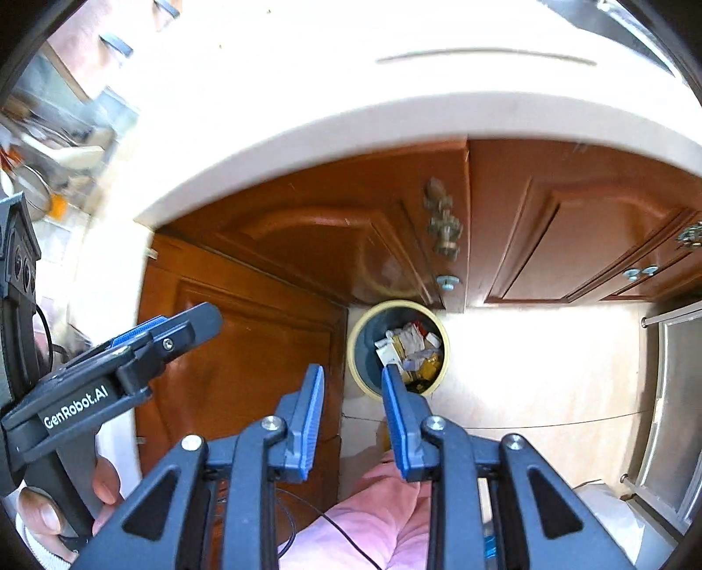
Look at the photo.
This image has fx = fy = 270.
Q: How far away from the viewer does pixel (466, 397) sit?
A: 28.9 inches
Q: What's the depth to pixel (417, 104)?
A: 4.3 inches
Q: What's the difference between how far pixel (348, 269) is and how far pixel (421, 161) is from the camera?
A: 11.5 inches
Q: Is pixel (349, 257) farther from the camera than pixel (473, 330), or is it the other way around?
A: pixel (473, 330)
